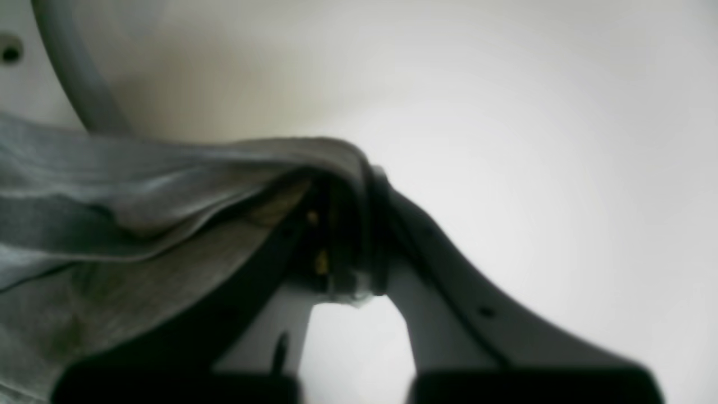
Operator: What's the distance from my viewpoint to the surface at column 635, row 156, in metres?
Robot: 0.236
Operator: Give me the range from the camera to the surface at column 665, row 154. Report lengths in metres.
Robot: 0.236
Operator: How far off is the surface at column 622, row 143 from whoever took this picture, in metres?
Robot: 0.234
